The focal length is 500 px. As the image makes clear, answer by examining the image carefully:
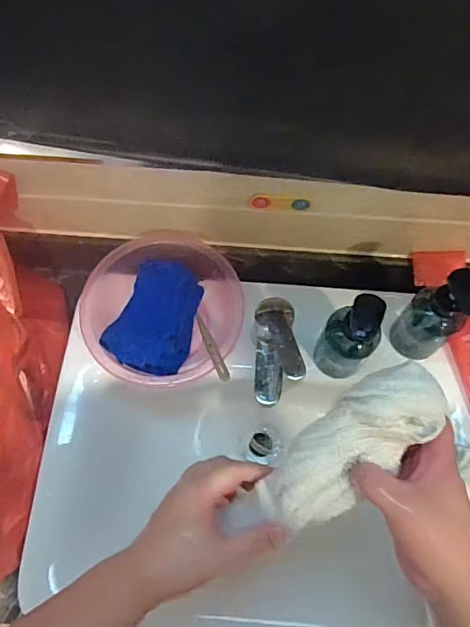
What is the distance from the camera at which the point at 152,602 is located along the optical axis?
0.382m

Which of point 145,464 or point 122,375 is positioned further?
point 145,464

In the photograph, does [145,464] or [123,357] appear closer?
[123,357]

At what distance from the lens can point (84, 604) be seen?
37.4cm

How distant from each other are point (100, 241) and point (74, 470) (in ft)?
1.080

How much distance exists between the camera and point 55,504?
61.7 cm

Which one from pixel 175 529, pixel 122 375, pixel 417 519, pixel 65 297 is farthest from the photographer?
pixel 65 297

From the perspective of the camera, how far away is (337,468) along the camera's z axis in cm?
39.9

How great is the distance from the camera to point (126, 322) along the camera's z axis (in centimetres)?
63.3

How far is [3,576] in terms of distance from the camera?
669mm

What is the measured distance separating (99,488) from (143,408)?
0.117m

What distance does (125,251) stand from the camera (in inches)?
25.84

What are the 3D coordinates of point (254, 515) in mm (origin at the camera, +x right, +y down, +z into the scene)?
(17, 179, 447)

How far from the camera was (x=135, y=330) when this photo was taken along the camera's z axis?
627mm

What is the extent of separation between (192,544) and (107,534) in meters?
0.299

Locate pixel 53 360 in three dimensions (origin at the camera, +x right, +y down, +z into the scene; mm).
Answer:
(-255, 65, 702)

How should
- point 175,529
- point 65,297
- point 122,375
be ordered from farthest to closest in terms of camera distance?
1. point 65,297
2. point 122,375
3. point 175,529

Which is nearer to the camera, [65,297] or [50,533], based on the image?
[50,533]

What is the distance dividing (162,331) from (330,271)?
27.7cm

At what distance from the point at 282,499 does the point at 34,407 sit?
38.8 centimetres

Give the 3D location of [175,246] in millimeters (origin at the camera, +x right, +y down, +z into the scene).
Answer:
(-79, -88, 661)

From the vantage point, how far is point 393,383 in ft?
1.230

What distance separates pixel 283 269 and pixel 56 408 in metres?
0.374
